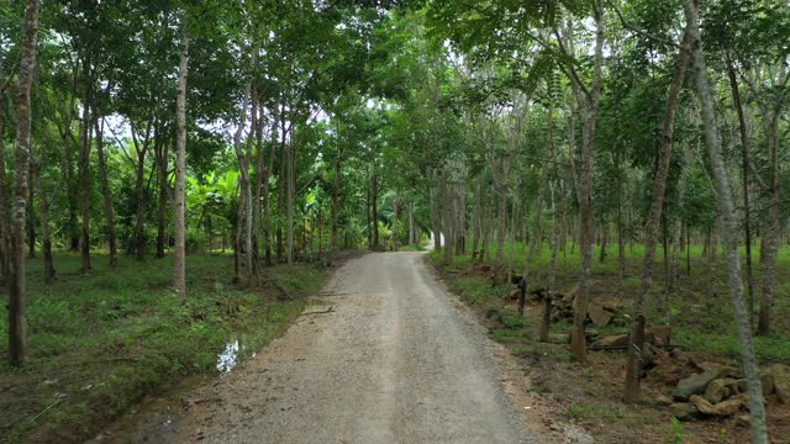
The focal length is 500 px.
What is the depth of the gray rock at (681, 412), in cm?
609.8
